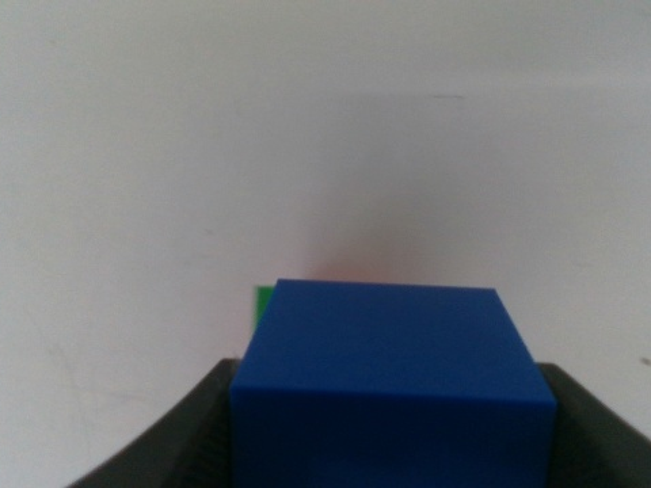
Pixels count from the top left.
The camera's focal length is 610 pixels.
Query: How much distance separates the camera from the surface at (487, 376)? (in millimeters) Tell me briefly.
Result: Relative to the camera, the surface at (487, 376) sits at a depth of 94 mm.
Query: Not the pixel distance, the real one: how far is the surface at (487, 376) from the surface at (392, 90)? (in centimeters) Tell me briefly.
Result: The distance of the surface at (487, 376) from the surface at (392, 90) is about 23.9 cm.
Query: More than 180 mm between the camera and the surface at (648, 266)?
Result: yes
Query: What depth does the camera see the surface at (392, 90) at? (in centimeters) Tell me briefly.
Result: From where the picture was taken, the surface at (392, 90) is about 31.2 cm away.
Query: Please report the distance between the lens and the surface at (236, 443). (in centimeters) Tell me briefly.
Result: The camera sees the surface at (236, 443) at a depth of 8.7 cm.
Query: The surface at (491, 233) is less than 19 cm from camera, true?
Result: no
